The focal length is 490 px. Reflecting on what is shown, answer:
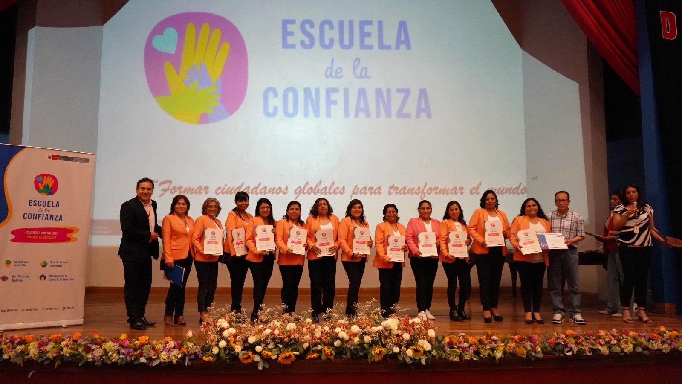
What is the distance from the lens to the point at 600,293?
22.0 ft

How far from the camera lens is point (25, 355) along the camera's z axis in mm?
3336

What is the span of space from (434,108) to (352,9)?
1.99 meters

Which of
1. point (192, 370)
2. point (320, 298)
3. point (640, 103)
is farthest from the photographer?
point (640, 103)

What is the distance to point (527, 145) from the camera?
7.64 m

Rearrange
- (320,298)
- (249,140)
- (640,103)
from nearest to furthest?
(320,298) < (640,103) < (249,140)

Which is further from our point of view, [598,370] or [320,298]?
[320,298]

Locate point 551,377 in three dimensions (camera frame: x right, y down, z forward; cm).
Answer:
(152, 134, 358)

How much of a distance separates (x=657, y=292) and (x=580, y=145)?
229 centimetres

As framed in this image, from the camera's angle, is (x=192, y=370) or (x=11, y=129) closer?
(x=192, y=370)

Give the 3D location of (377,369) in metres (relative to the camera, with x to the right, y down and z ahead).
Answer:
(0.25, 1.22, 3.40)

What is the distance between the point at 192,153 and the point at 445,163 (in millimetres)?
3795

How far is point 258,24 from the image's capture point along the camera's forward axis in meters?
7.54

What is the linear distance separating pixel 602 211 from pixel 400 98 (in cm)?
326

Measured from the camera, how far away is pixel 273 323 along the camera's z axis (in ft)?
11.2

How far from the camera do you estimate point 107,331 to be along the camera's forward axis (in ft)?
14.2

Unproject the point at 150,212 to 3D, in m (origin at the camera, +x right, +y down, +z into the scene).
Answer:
(-1.82, 0.20, 4.71)

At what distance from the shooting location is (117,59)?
24.4 feet

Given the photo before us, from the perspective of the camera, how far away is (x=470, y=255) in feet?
18.6

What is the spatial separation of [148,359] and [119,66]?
5.47 meters

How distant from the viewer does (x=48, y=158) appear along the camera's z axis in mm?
4570

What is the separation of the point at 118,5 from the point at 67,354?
598 cm

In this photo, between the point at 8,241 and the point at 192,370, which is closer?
the point at 192,370
